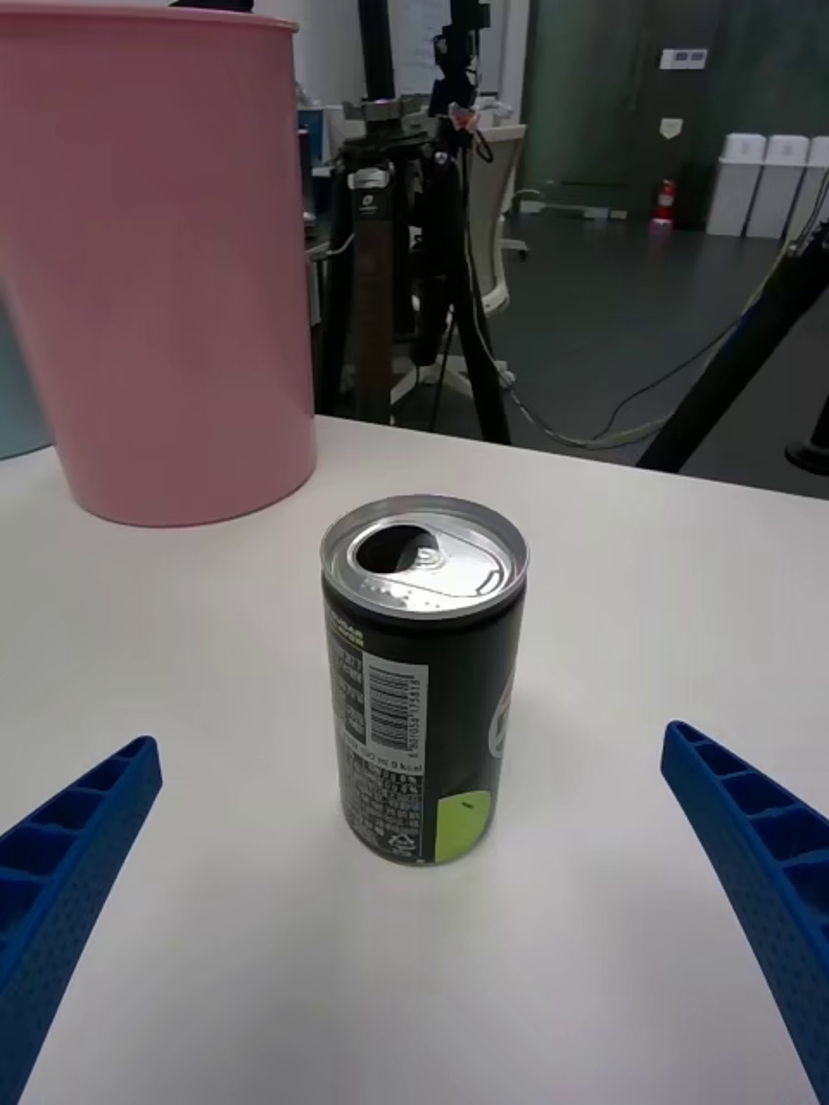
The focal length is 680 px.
Query: Pushing it away from the image centre, which direction does the pink bin at (154, 239) go: left or right?
Result: Left.
Query: If the goal is to get the pink bin at (154, 239) farther from the photo's vertical midline, should I tap its right or left side?
Result: Right.
